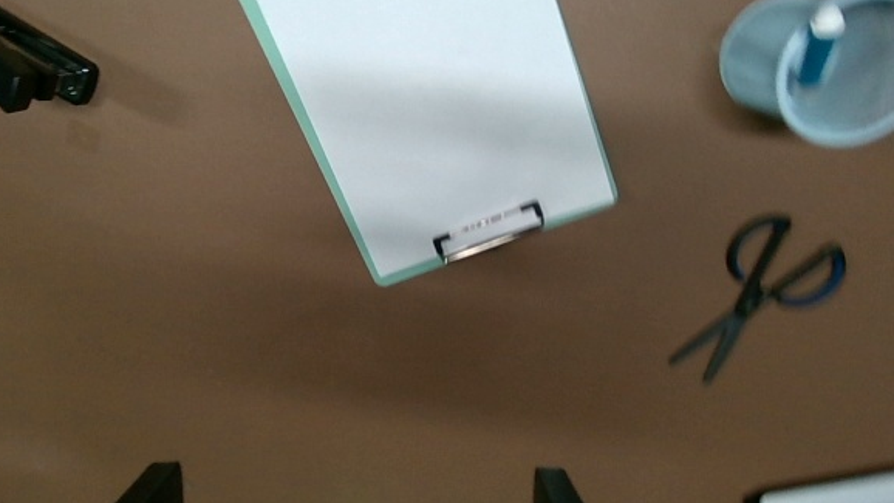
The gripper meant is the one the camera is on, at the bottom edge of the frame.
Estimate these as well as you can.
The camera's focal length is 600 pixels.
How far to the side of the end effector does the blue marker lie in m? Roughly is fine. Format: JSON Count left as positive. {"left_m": -0.25}
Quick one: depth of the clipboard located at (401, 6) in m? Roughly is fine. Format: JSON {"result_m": 0.45}
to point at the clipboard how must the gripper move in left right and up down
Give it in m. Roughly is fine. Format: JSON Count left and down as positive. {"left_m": -0.01, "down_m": -0.22}
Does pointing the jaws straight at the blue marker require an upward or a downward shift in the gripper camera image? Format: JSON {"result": "up"}
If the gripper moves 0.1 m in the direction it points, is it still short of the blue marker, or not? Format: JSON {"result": true}
